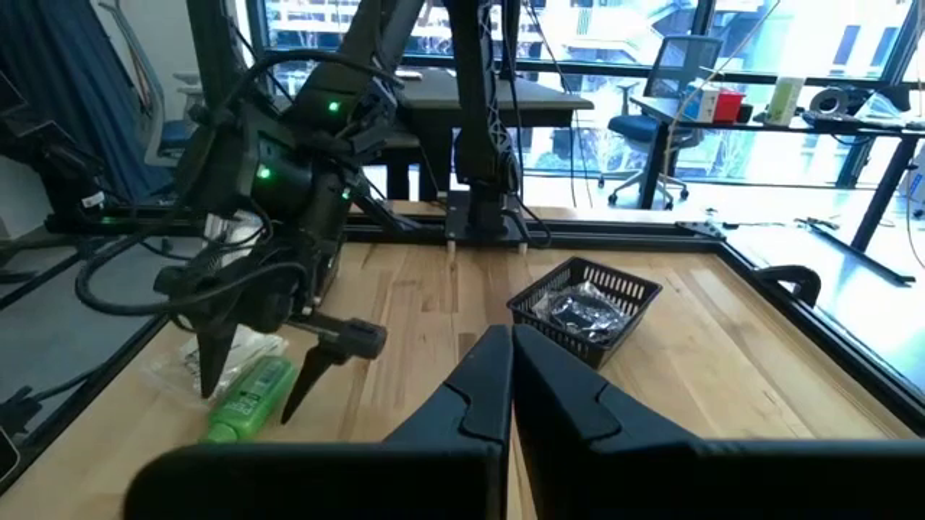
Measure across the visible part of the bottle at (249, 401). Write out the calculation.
Physical size ≈ 4.2 cm
Opposite edges: (229, 385), (268, 416)
Size in the image = √((268 - 229)² + (416 - 385)²) = 50 px
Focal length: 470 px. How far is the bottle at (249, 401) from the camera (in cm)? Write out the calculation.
Depth = focal length × physical size / size in the image = 470 × 4.2 / 50 = 39.5 cm
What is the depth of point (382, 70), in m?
0.383
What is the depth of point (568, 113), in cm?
112.1
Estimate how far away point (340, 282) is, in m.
0.596
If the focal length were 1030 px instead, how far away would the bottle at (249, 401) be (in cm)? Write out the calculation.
Depth = focal length × physical size / size in the image = 1030 × 4.2 / 50 = 86.5 cm
